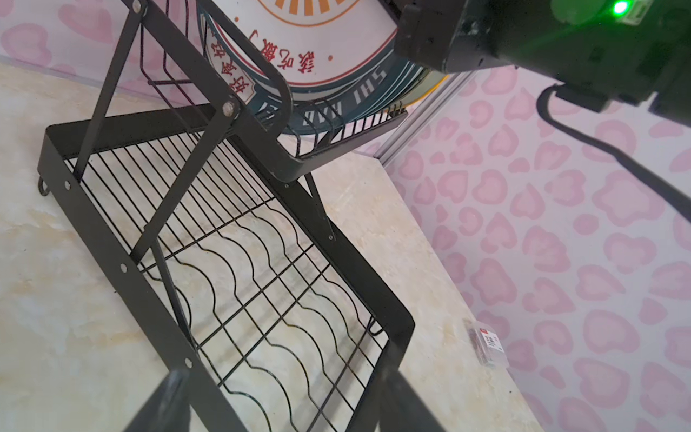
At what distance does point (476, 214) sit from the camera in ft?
2.828

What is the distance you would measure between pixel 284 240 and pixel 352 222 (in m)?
0.209

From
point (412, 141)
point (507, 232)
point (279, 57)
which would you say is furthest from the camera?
point (412, 141)

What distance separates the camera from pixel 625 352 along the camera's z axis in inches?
27.79

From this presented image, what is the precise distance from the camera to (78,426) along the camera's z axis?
26.4cm

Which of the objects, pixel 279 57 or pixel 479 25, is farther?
pixel 279 57

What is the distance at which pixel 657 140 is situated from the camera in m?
0.684

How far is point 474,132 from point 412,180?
0.587 feet

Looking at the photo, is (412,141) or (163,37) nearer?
(163,37)

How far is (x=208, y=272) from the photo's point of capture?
40.2cm

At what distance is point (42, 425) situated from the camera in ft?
0.817

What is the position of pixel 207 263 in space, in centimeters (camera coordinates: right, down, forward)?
(-16.3, 5.1, 40.7)

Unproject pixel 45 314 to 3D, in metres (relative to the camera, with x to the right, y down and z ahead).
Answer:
(-0.262, 0.081, 0.283)

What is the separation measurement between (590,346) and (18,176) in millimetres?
891

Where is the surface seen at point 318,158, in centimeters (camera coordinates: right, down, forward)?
(-1.9, -3.5, 23.1)

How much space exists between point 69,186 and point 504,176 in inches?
31.03

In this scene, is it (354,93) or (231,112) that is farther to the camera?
(354,93)

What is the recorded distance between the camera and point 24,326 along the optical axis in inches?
10.58

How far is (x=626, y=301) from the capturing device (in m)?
0.706

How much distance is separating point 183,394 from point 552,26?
161 millimetres

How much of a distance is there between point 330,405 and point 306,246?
7.81 inches

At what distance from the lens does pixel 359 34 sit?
22.2 centimetres

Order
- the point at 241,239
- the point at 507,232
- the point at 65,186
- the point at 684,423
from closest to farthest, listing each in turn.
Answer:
1. the point at 65,186
2. the point at 241,239
3. the point at 684,423
4. the point at 507,232
